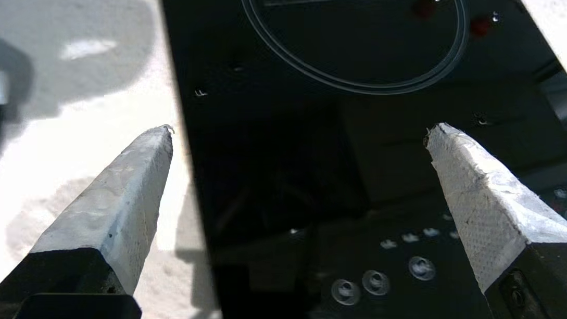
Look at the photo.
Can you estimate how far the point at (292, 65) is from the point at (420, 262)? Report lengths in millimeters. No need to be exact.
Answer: approximately 155 millimetres
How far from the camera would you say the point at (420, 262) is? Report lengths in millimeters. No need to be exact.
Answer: approximately 210 millimetres
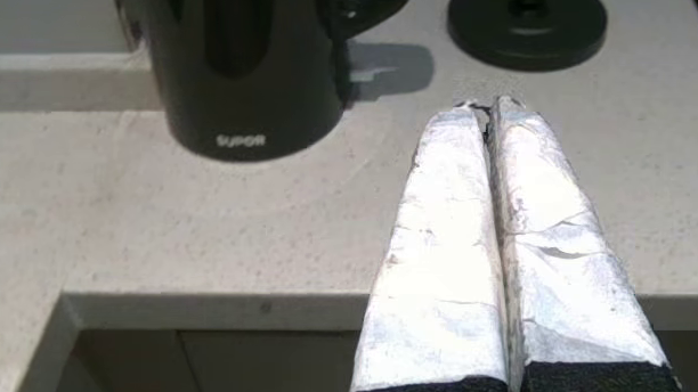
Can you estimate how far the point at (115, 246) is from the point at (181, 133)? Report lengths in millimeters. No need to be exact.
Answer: approximately 97 millimetres
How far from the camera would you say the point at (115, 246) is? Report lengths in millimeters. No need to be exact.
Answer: approximately 493 millimetres
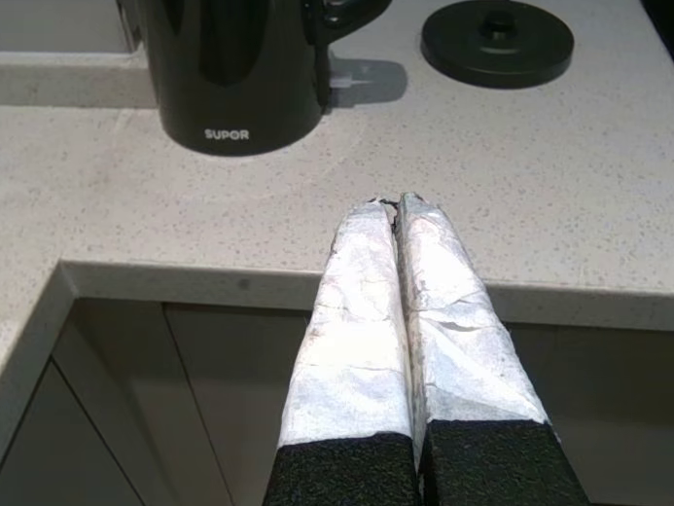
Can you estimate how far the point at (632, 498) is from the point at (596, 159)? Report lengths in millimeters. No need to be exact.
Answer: approximately 396 millimetres
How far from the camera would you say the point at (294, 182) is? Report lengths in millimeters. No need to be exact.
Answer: approximately 472 millimetres
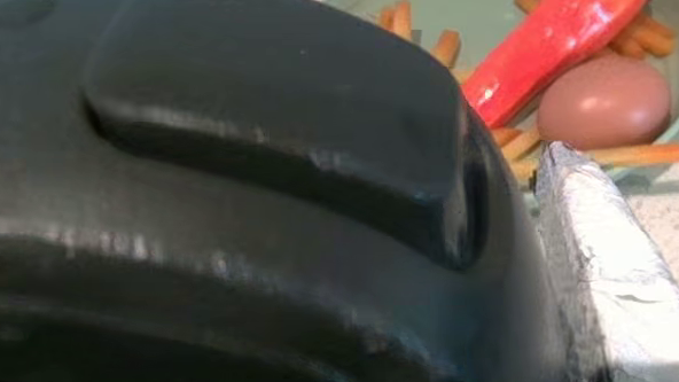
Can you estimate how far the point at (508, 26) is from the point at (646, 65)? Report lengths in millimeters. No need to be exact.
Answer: approximately 104 millimetres
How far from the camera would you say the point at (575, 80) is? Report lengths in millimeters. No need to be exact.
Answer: approximately 306 millimetres
